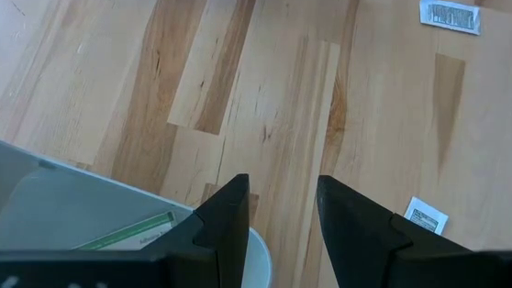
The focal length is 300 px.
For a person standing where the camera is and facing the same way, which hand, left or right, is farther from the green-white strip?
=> right
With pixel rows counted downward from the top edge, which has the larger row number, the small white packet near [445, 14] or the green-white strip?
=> the green-white strip
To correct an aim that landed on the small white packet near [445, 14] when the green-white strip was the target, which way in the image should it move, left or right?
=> left
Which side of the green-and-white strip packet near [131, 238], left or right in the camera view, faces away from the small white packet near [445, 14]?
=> left
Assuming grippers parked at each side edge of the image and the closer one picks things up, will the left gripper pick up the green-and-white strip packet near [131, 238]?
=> yes
